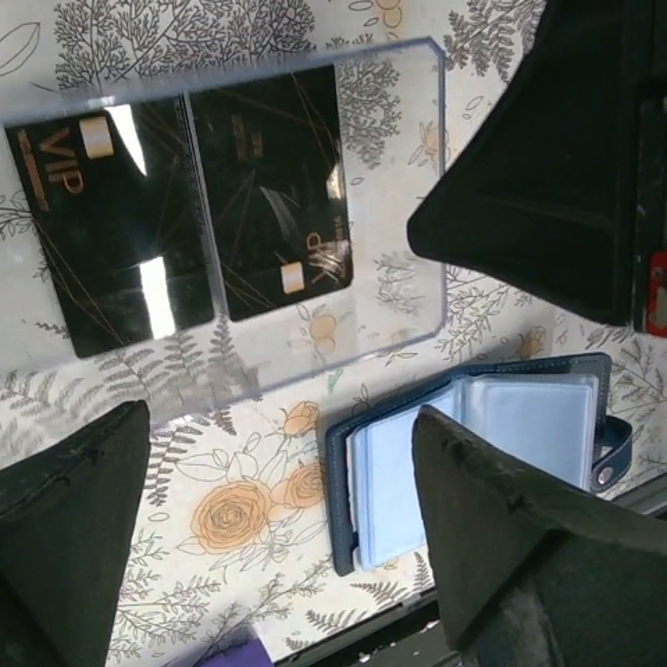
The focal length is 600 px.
The straight-line distance between the gripper tips and the card holder @ (582,364) is 8.4 inches.
The wallet lies roughly 7.4 inches from the fingertips.
